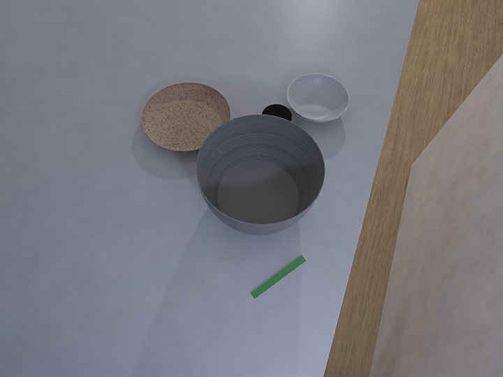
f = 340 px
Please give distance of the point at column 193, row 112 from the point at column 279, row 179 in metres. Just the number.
0.246
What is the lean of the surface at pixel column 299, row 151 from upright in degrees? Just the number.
12
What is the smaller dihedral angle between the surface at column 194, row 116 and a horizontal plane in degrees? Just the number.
0
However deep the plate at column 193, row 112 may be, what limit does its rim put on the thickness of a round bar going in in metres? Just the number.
0.183
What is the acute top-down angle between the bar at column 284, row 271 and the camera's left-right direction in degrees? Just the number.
36
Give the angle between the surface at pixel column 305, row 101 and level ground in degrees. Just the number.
0
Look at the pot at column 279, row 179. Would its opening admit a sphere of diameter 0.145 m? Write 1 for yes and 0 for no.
1
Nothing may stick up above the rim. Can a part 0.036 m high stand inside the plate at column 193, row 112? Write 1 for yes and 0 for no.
0
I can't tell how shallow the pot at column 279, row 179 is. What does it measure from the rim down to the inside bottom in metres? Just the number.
0.109
